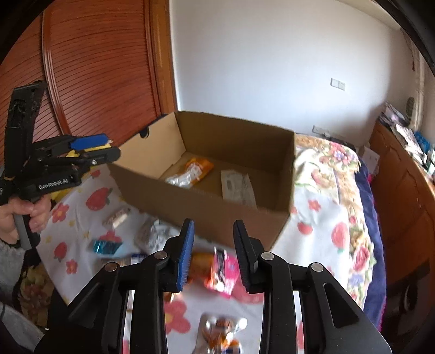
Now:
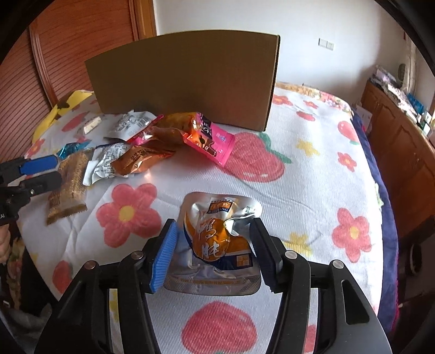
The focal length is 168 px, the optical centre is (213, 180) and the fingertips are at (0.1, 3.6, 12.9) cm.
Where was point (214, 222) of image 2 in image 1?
[220, 335]
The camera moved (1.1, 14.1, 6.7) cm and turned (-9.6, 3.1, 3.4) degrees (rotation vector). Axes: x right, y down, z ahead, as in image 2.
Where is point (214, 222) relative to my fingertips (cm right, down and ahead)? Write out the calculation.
Same point in image 1: (220, 335)
Lens distortion: too large to triangulate
Estimated depth ≈ 10.8 cm
Right of the camera = (x - centre x) · depth / focal length = (214 - 213) · 10.8 / 168 = 0.1 cm
Down from the camera = (y - centre y) · depth / focal length = (222 - 180) · 10.8 / 168 = 2.7 cm
From the fingertips = (right, down, depth) - fingertips = (0.1, 2.7, 10.8) - (0.1, 3.6, 12.9) = (0.0, -0.9, -2.1) cm
Would the fingertips close on that exact spot? maybe
